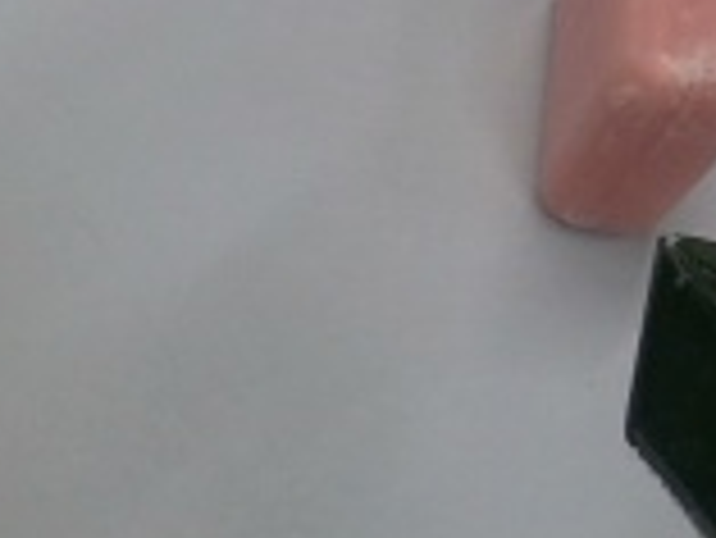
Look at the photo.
**Question:** Is pixel (34, 2) further back in the scene than pixel (335, 403)? (yes/no)
**Answer:** yes

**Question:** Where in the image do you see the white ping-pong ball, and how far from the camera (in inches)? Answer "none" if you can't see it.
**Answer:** none

**Question:** Find the block and give the pixel. Answer "none" if you can't see it.
**Answer:** (654, 20)

**Question:** How far into the scene is pixel (590, 531), counting from the camera, in inches? Leave out the unit.
**Answer:** 7.9

